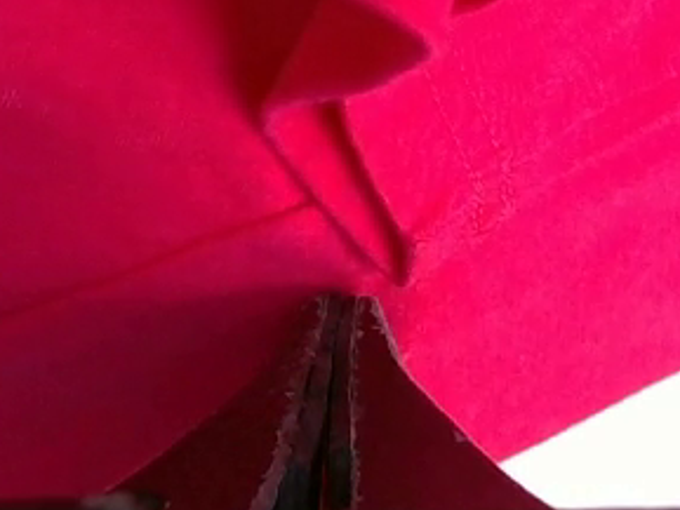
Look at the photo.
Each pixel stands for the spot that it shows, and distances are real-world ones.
The segment joining pixel (542, 363) and pixel (250, 311) has a length of 6.6 centimeters.
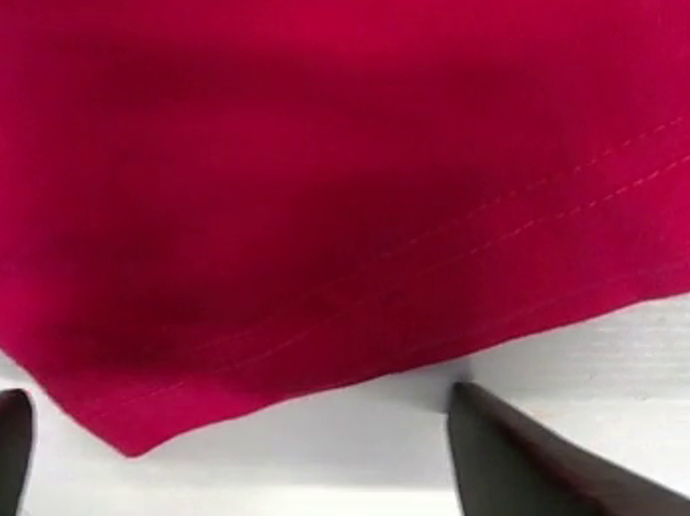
The segment joining pixel (308, 333) and pixel (286, 287) has a length of 1.1 centimeters.
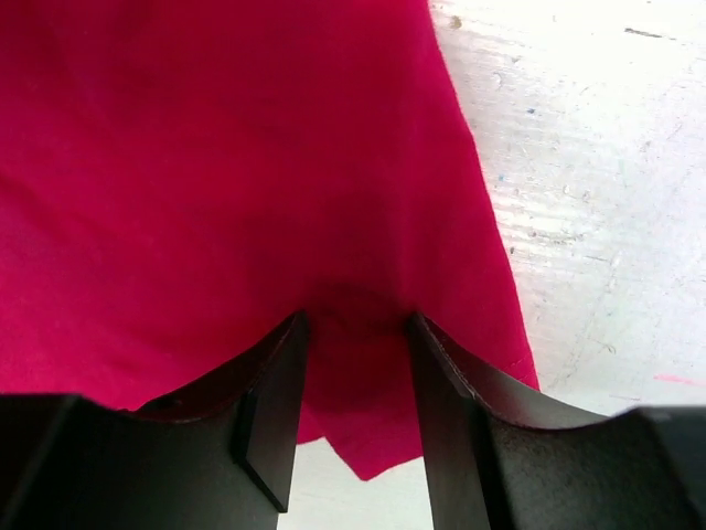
The segment joining pixel (230, 287) and pixel (516, 277) has a length of 9.6 centimeters.
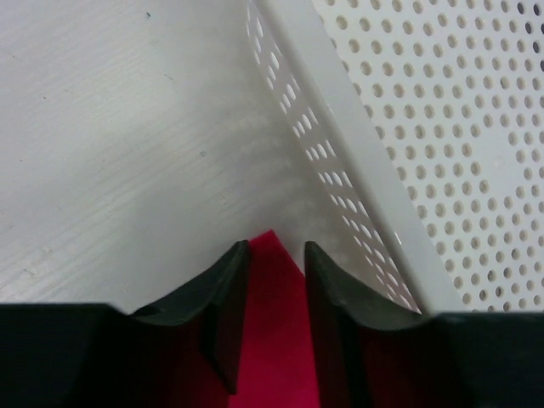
The segment joining pixel (136, 223) and pixel (405, 151) has a length of 13.7 centimeters.
